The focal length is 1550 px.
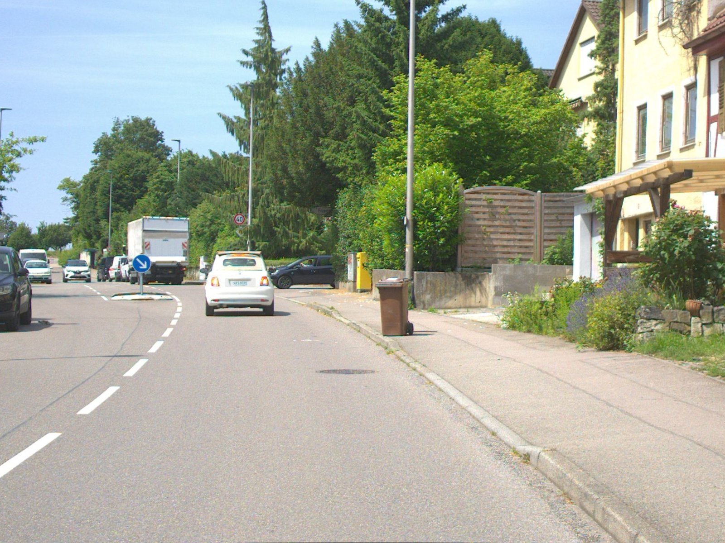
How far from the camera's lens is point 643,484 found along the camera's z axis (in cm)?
924

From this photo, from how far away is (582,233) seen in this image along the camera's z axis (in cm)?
3692

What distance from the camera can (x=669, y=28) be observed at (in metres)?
30.1

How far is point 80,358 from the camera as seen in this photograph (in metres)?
21.6

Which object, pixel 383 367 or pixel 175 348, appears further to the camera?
pixel 175 348

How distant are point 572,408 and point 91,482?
5.25 meters

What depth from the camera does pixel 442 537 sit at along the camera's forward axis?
8156 millimetres

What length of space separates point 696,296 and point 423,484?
9.99 m

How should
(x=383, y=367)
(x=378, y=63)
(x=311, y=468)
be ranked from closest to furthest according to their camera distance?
1. (x=311, y=468)
2. (x=383, y=367)
3. (x=378, y=63)

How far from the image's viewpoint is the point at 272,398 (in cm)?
1600

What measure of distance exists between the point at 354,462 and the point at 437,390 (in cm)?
573

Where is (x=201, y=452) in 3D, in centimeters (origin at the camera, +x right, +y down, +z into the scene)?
(-120, 135, 1160)

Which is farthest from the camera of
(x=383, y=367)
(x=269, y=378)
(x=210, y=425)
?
(x=383, y=367)

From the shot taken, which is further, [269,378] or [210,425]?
[269,378]

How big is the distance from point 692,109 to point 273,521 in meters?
21.3

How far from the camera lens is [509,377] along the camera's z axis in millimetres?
17285

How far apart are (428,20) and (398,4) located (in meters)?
1.60

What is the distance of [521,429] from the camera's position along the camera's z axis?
12.8m

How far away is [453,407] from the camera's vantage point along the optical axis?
15.1 m

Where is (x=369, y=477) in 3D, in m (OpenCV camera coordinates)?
(0.04, 1.37, 10.44)

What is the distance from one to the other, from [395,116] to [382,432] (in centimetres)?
3800

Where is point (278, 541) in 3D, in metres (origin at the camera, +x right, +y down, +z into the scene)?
(-0.43, 1.38, 7.97)

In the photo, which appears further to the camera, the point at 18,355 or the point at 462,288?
the point at 462,288
